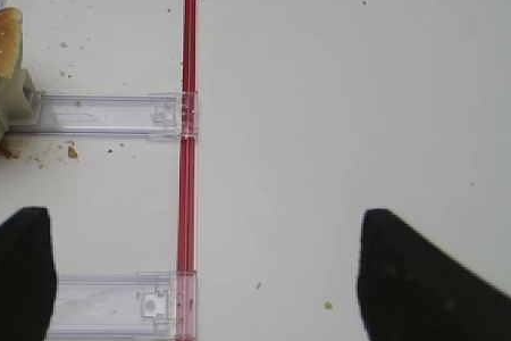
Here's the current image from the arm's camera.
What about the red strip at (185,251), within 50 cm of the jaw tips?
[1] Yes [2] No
1
